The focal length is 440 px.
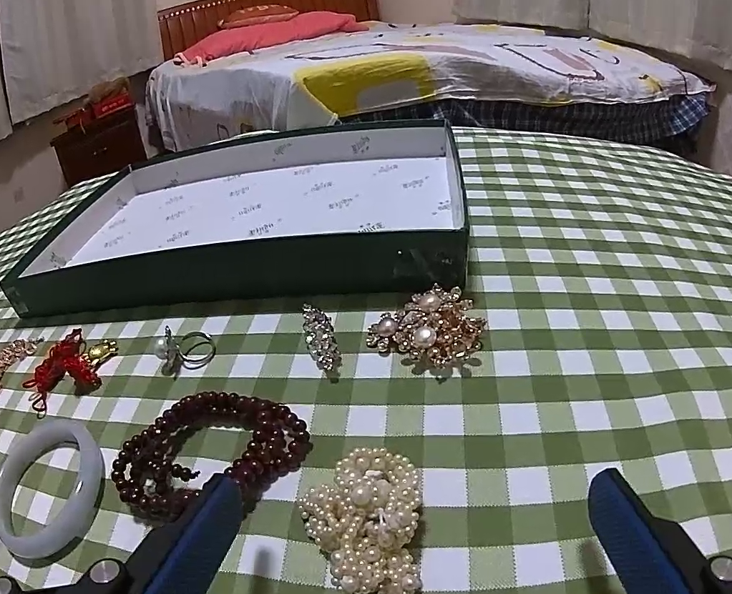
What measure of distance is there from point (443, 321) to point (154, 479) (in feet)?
0.435

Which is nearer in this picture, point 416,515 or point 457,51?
point 416,515

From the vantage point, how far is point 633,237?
249 millimetres

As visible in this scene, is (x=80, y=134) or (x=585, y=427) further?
(x=80, y=134)

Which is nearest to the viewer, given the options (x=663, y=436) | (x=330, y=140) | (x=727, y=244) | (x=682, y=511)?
(x=682, y=511)

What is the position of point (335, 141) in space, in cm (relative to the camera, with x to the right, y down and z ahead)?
(-3.0, -14.2, 38.1)

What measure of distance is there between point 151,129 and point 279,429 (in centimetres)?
255.7

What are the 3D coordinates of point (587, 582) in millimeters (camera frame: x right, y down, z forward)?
(64, 83, 96)

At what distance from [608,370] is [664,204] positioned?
0.218 m

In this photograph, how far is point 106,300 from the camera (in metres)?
0.244

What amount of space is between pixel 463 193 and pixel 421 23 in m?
2.577

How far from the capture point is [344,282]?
221 millimetres

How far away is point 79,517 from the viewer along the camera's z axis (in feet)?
0.418

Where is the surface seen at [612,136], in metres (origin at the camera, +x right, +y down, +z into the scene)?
(0.607, -0.435, 0.941)

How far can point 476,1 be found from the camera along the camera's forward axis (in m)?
1.746

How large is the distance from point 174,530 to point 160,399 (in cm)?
11.6

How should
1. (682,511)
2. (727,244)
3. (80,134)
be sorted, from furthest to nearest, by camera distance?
(80,134) → (727,244) → (682,511)

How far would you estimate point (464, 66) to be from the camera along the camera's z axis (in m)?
0.659

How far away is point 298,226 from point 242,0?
2587mm

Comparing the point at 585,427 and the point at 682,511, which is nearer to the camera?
the point at 682,511

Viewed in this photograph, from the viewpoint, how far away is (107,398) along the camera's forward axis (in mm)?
186

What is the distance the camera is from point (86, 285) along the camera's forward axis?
236mm

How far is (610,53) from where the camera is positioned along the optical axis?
1055 millimetres
